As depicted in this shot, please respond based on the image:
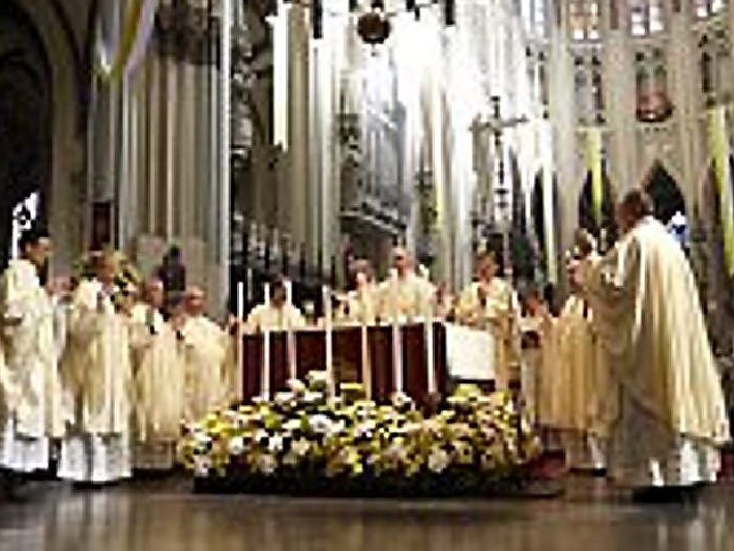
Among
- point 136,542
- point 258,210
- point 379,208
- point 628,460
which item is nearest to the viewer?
point 136,542

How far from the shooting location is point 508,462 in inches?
263

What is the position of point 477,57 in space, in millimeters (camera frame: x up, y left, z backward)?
(7526, -3823, -33913)

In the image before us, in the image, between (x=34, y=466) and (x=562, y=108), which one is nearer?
(x=34, y=466)

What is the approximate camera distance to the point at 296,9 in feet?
64.1

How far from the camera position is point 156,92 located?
46.8ft

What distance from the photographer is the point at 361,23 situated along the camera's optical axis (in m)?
12.5

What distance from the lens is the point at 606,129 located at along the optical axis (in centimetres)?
4037

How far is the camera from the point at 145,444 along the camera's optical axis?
9793mm

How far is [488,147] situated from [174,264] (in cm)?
2049

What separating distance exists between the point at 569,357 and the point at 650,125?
31492mm

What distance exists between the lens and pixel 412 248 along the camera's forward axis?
84.0 feet

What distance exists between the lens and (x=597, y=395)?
7.44 metres

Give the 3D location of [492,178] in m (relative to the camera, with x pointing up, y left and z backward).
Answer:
(3.18, -4.12, -32.29)

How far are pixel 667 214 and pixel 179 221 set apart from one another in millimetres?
29437

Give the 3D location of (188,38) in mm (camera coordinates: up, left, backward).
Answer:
(3517, 2647, -14496)

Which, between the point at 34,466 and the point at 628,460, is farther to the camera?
the point at 34,466

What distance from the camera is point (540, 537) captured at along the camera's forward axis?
14.1 ft

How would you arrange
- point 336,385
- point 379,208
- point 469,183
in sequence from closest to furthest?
point 336,385 → point 379,208 → point 469,183

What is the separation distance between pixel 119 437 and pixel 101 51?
838cm

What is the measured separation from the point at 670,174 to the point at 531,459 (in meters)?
34.0

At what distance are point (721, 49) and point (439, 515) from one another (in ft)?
119
